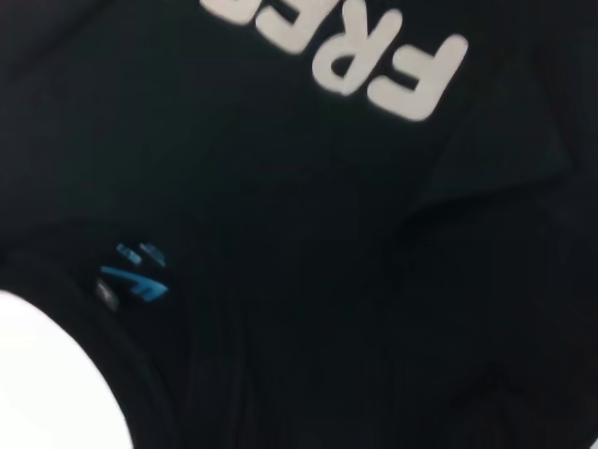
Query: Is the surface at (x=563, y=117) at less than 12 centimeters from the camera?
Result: No
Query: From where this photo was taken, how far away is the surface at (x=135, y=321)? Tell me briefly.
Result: The surface at (x=135, y=321) sits 28.9 centimeters from the camera.
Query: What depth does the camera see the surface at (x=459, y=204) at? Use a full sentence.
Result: Judging by eye, the surface at (x=459, y=204) is 26.2 centimeters from the camera.
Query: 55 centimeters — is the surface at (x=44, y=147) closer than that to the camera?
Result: Yes
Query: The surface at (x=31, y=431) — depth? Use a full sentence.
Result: Looking through the camera, the surface at (x=31, y=431) is about 28.9 centimeters away.
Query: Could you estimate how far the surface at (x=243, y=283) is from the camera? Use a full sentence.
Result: In this image, the depth of the surface at (x=243, y=283) is roughly 27.9 centimeters.
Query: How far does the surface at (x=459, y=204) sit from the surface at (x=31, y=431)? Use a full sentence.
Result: The 3D distance between the surface at (x=31, y=431) and the surface at (x=459, y=204) comes to 24.1 centimeters.
